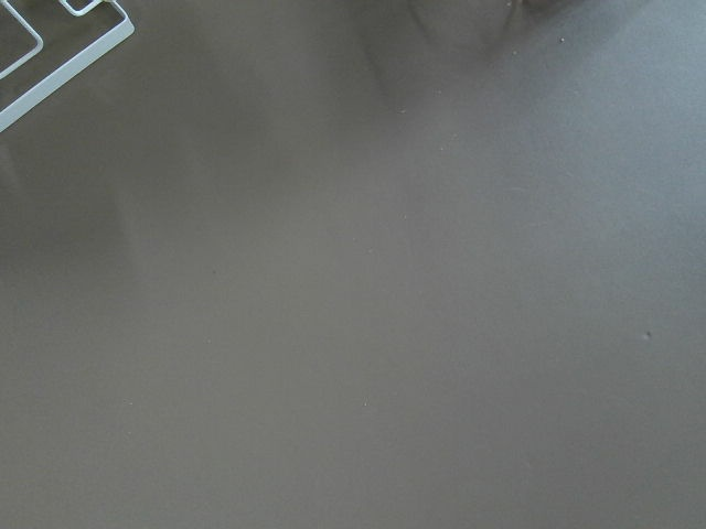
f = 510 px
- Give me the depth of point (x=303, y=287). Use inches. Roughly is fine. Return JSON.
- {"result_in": 14}
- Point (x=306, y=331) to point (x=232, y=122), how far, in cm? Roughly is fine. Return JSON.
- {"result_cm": 16}
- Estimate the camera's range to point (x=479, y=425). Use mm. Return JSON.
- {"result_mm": 342}
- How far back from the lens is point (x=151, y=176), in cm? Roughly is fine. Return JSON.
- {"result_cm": 35}
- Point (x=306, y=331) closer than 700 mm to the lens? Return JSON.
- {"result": true}
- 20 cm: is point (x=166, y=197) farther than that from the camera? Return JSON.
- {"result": true}
